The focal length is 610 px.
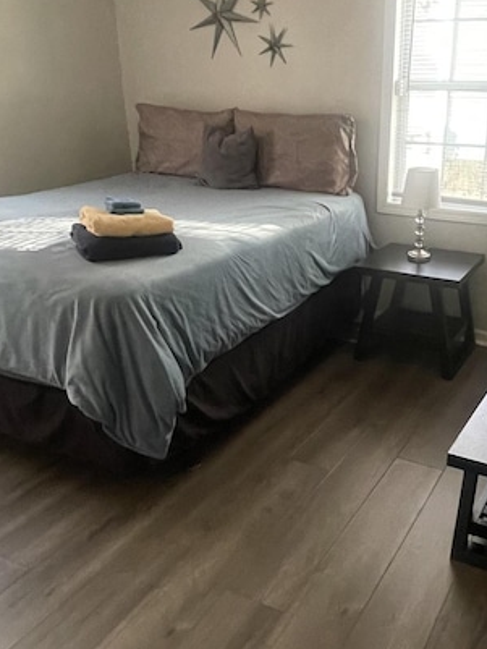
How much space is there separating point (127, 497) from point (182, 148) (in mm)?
2341

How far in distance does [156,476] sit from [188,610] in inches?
25.1

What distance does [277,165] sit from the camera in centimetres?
344

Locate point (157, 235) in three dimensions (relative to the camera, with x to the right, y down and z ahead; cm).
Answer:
(-30, -33, 234)

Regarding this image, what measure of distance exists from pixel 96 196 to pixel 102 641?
2.33 m

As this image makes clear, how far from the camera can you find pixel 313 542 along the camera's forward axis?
6.18 ft

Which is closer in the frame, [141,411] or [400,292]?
[141,411]

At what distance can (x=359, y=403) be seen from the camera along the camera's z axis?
269cm

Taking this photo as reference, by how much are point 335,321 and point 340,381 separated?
0.41m

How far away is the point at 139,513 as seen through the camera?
2.09 metres

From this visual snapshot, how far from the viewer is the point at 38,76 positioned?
3.84 meters

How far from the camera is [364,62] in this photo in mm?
3223

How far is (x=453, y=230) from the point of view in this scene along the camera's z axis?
3.20 meters

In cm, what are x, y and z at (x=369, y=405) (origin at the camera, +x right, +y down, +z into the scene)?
(58, 36, 267)

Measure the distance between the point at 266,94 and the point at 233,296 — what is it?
1.79 m

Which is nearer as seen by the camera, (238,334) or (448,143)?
(238,334)

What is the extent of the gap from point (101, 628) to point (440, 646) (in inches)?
34.9

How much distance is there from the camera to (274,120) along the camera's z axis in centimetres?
346

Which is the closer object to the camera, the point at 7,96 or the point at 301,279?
the point at 301,279

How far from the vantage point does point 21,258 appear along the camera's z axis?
2.34 metres

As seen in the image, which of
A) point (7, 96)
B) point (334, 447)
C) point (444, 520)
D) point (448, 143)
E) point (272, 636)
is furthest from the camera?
point (7, 96)

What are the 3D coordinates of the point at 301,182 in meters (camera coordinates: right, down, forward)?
(0.34, -0.78, 3.35)

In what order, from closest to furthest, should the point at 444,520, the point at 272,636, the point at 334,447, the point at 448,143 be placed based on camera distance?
the point at 272,636
the point at 444,520
the point at 334,447
the point at 448,143
